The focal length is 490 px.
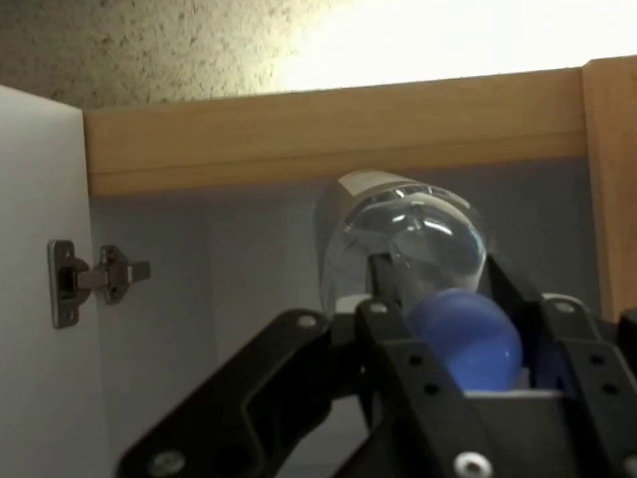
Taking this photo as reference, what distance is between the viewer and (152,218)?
0.50 metres

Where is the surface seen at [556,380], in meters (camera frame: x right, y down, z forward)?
(0.054, 0.032, 0.106)

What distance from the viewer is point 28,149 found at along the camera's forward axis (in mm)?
333

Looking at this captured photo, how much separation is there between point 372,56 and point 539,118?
34.5cm

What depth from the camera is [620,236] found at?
327 millimetres

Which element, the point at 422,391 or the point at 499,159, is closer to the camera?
the point at 422,391

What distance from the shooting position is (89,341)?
1.239 feet

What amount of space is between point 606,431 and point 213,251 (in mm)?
584

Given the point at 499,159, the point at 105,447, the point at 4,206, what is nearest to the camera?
the point at 4,206

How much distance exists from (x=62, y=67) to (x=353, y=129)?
1.651 ft

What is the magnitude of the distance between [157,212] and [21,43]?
37.2 cm

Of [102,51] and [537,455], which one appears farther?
[102,51]

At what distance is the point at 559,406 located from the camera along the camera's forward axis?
0.298 ft

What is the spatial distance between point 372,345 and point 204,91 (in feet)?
2.03

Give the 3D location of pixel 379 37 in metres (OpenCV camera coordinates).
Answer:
(0.081, -0.268, 0.644)

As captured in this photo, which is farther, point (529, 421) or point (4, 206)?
point (4, 206)

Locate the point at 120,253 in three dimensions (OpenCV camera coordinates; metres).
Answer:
(-0.172, 0.012, 0.440)

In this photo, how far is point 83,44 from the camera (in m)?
0.67

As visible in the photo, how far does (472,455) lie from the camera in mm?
70

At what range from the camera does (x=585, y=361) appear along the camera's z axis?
94 mm

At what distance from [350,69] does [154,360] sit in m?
0.43

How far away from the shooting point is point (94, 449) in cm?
37.5

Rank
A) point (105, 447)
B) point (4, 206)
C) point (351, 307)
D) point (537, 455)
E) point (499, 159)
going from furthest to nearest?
point (105, 447), point (499, 159), point (4, 206), point (351, 307), point (537, 455)
